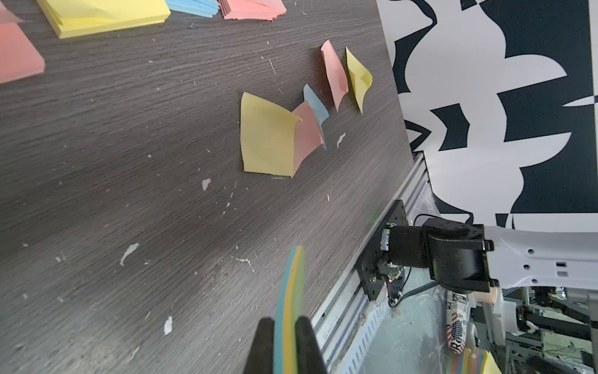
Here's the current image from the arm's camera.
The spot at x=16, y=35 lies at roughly 12.4 cm from the camera.
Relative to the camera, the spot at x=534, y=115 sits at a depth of 56.0 cm.
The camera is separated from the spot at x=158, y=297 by 18.6 cm.
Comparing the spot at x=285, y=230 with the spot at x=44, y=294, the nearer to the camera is the spot at x=44, y=294.
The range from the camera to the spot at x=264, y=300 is 26.4 cm.
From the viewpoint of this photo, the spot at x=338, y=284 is 36.7 cm away.
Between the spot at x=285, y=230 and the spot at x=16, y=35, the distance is 24.3 cm.
